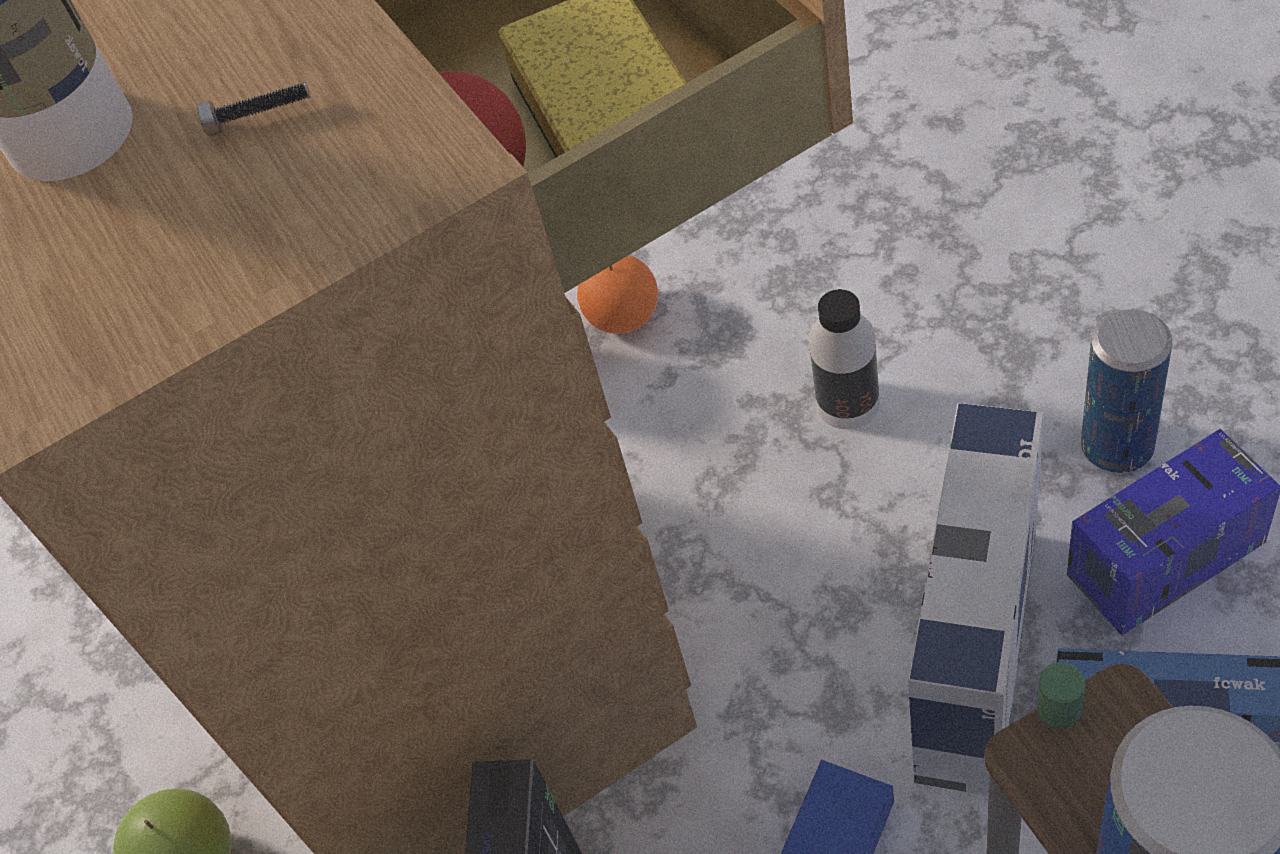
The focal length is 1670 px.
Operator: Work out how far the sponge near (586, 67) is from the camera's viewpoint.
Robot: It's 84.4 cm away.
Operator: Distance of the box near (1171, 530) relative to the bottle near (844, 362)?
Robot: Roughly 25.7 cm in a straight line.
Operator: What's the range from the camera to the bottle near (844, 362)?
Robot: It's 121.6 cm away.
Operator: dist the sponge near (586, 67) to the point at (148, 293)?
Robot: About 26.0 cm.
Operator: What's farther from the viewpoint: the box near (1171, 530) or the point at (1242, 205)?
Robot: That's the point at (1242, 205).
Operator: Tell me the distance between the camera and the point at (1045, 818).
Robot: The camera is 80.5 cm from the point at (1045, 818).
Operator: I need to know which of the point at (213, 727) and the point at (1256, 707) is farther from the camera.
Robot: The farther one is the point at (1256, 707).
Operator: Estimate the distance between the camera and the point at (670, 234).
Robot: The point at (670, 234) sits about 142.7 cm away.
